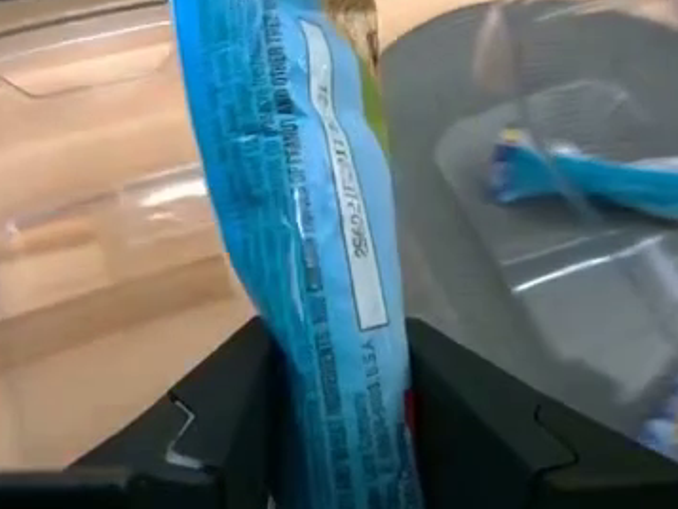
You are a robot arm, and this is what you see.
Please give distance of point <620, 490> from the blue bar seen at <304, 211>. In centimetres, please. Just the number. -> 5.1
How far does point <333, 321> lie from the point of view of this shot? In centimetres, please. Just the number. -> 8.6
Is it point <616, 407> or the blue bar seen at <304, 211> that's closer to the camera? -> blue bar seen at <304, 211>
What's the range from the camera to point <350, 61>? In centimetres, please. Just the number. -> 9.6
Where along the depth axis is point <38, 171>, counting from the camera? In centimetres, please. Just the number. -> 29.0
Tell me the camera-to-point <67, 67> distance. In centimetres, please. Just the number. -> 31.8
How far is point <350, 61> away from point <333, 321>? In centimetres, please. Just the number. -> 4.1
